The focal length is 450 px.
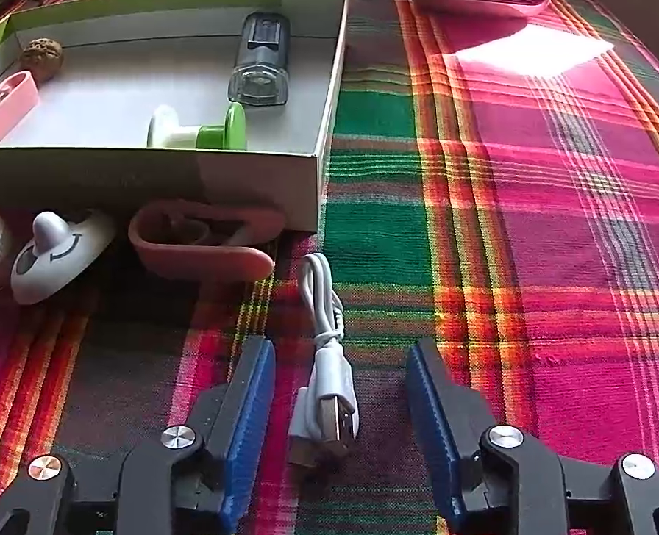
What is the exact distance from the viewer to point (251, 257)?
0.435 feet

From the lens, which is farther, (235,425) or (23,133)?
(23,133)

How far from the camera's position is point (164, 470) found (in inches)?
2.72

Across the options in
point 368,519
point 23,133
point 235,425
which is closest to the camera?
point 235,425

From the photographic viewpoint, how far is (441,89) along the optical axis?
210 millimetres

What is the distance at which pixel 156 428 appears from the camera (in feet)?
0.383

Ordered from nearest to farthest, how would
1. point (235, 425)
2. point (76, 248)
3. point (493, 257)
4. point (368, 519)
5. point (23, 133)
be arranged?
point (235, 425) < point (368, 519) < point (76, 248) < point (493, 257) < point (23, 133)

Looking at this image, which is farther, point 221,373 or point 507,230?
point 507,230

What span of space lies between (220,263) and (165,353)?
33 millimetres

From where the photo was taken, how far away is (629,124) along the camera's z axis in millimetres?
207

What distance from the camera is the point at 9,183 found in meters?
0.148

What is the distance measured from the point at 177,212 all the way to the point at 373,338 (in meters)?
0.074

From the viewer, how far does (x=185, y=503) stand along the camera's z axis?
68 mm

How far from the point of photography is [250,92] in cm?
19.0

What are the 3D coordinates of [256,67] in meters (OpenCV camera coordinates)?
(-0.032, -0.087, 0.182)

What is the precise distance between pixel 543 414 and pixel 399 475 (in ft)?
0.155

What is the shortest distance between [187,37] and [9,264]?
17.6 cm

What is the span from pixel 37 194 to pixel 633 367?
229mm

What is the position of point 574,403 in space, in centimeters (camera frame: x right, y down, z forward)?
(7.5, 4.3, 12.0)

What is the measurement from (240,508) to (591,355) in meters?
0.117

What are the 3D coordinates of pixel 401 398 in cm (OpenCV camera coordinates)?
(2.0, 3.7, 12.4)

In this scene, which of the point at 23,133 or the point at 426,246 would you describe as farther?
the point at 23,133

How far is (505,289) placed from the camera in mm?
145
